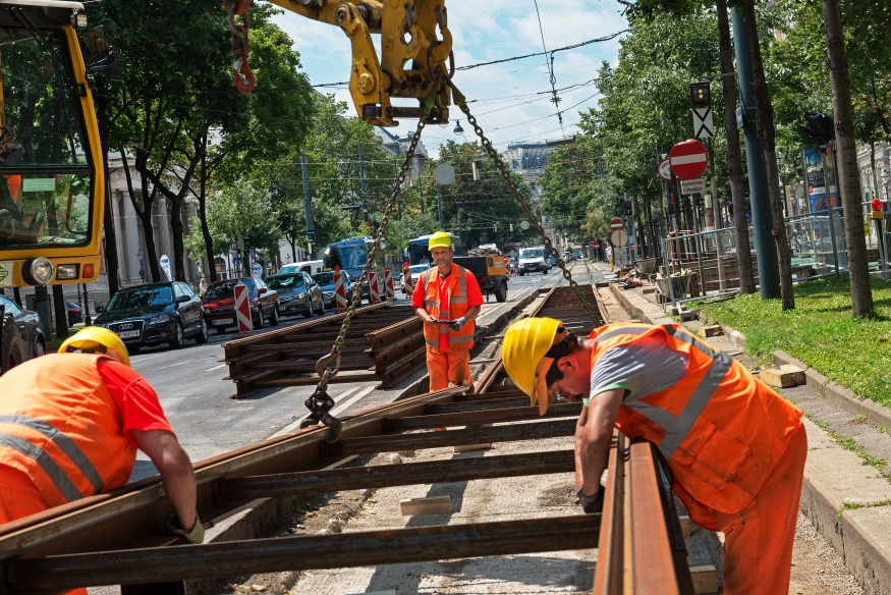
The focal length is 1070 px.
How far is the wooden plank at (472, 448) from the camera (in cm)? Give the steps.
Opposite edges: (453, 449), (491, 445)
True size ~ 32.5 cm
Size in the image = sqrt((491 - 453)**2 + (449 - 445)**2) = 38 px
Depth = focal length * true size / size in the image = 1070 * 32.5 / 38 = 915.1 cm
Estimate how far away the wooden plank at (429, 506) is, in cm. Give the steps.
Opposite edges: (400, 508), (451, 504)
True size ~ 33.2 cm
Size in the image = sqrt((451 - 400)**2 + (508 - 504)**2) = 51 px
Depth = focal length * true size / size in the image = 1070 * 33.2 / 51 = 696.5 cm
